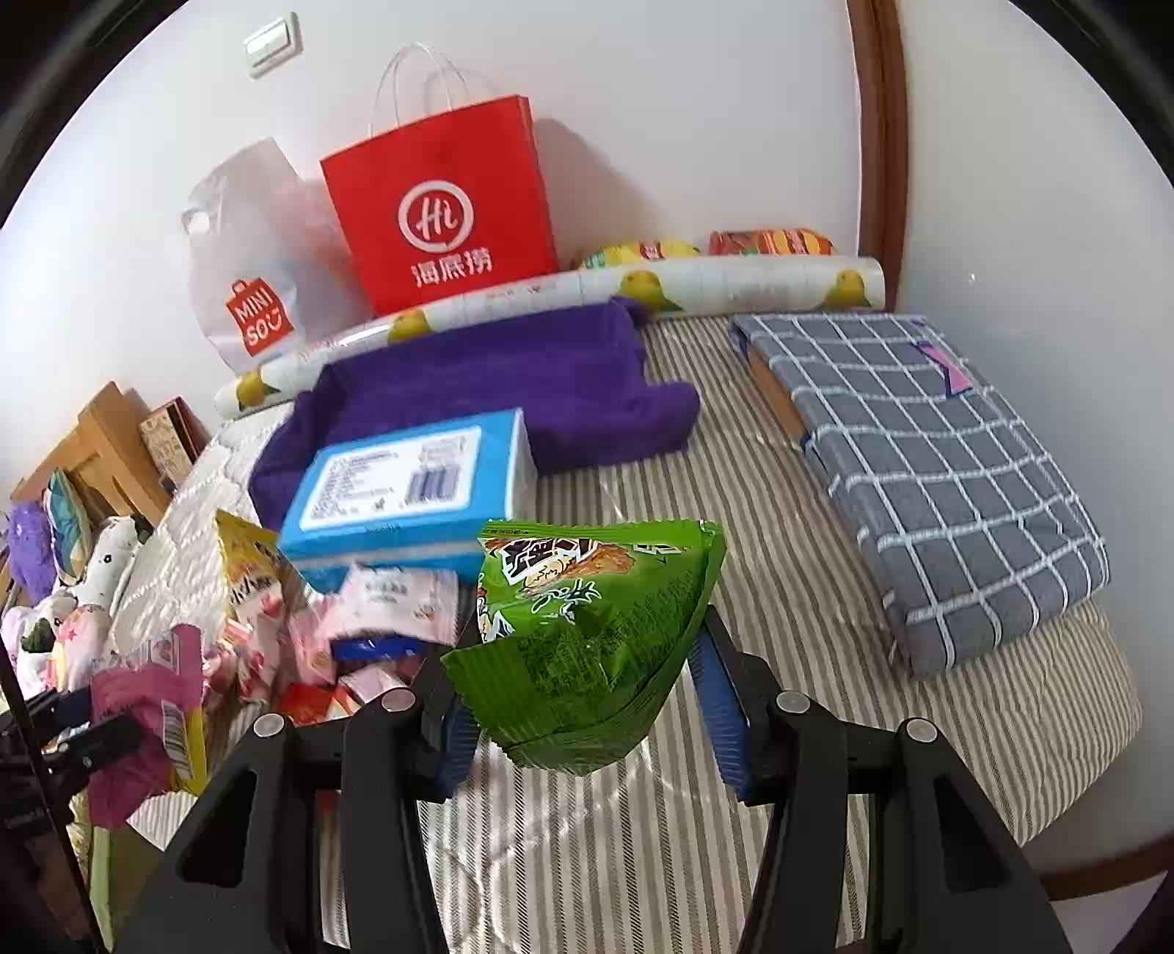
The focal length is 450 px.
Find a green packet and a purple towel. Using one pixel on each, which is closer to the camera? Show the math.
Green packet: at (588, 617), depth ≈ 8.4 cm
Purple towel: at (569, 365), depth ≈ 40.7 cm
Compare the depths: 8.4 < 40.7
Answer: green packet
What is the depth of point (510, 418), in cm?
26.5
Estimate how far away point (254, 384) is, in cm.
44.2
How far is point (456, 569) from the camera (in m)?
0.243
